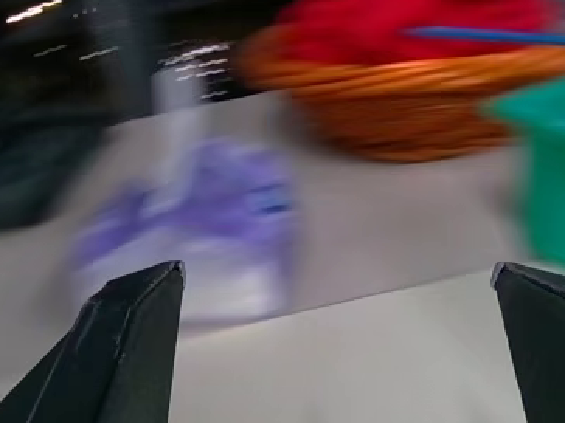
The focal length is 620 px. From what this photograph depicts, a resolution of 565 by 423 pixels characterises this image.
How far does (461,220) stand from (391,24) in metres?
0.134

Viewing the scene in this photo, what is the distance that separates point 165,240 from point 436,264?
0.408 feet

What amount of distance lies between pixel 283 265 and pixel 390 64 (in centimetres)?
14.5

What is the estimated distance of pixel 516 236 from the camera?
0.295 meters

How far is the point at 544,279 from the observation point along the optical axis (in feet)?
0.294

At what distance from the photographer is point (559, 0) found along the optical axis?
0.390 meters

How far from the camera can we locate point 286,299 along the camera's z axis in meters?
0.271

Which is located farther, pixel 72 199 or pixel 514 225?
pixel 72 199

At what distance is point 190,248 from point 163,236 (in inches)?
0.73

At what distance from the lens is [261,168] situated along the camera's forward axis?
1.049 ft

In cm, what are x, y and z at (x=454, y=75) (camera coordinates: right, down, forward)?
(8.7, -6.9, 31.5)

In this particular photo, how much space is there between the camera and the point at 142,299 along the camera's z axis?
81mm

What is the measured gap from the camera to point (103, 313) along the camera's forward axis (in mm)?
77

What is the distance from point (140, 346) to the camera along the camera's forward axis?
0.076 m

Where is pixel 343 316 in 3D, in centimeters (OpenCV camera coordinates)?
(2.6, 4.5, 25.7)

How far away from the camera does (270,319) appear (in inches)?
10.18

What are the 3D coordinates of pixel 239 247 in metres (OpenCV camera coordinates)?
(-0.018, 0.016, 0.261)

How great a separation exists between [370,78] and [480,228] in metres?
0.097

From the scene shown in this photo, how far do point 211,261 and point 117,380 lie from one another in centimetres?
19.1
